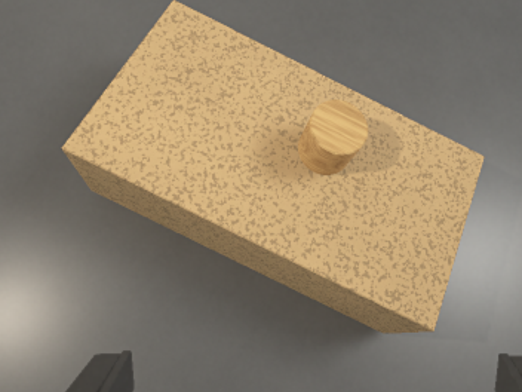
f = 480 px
(1) Camera frame question: should the TCP go up or down to point at the cylinder at x=332, y=137?
Solution: Up.
(2) Give me the fingertip distance to the box at x=249, y=183.
Solution: About 7.7 inches.
(3) What's the spacing between the jaw tips and pixel x=80, y=159?
Solution: About 9.0 inches.
(4) In the left-right direction, how far is the cylinder at x=332, y=137 from the fingers?
Solution: Right by 0.5 inches.
